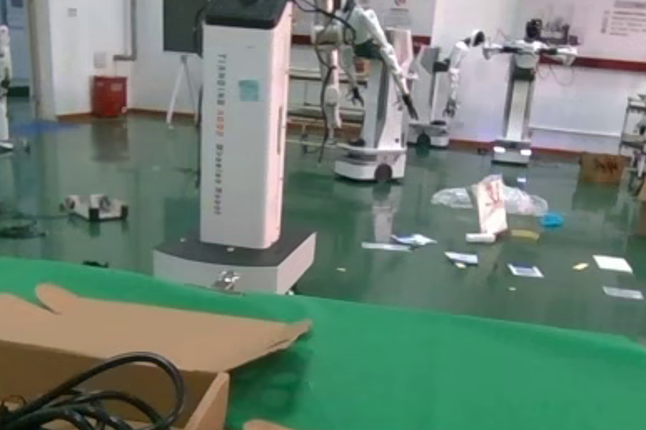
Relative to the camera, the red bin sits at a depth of 689.9 cm.
